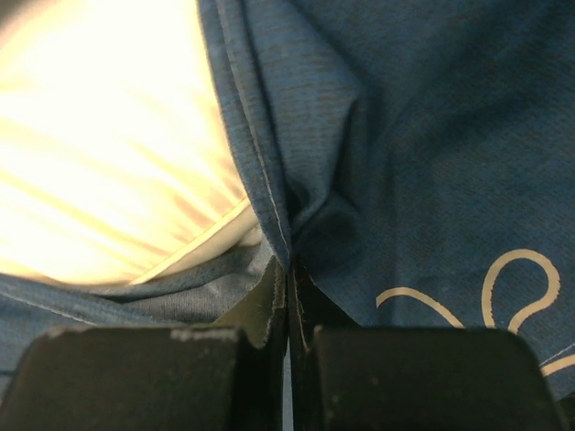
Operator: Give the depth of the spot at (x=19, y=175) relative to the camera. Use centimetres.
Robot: I'd say 13.7 centimetres.
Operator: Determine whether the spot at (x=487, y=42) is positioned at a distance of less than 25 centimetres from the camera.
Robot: Yes.
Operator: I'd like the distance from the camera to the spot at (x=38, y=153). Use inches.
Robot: Around 5.2 inches.
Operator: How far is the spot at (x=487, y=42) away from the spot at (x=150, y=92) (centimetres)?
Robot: About 11.9 centimetres apart.
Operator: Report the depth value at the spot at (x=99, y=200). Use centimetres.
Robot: 13.5 centimetres or so.
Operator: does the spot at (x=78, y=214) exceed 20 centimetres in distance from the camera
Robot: No.
